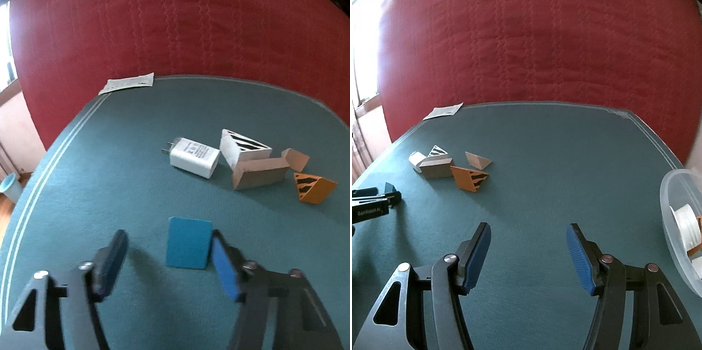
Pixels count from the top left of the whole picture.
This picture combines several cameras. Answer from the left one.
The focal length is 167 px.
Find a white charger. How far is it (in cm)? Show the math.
Location: (194, 160)
Edge pixels: (170, 149), (216, 165)
Apparent size = sqrt((216 - 170)**2 + (165 - 149)**2) = 49 px
True size ~ 4.7 cm
Distance from the camera = focal length * true size / apparent size = 167 * 4.7 / 49 = 16.0 cm
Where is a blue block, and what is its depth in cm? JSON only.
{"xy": [188, 244], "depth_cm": 10.5}
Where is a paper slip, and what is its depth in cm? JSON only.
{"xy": [128, 82], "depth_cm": 36.7}
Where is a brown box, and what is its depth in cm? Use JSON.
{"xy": [260, 175], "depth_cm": 13.3}
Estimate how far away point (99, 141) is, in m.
0.22
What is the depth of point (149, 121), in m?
0.24
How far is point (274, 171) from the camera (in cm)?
13.2
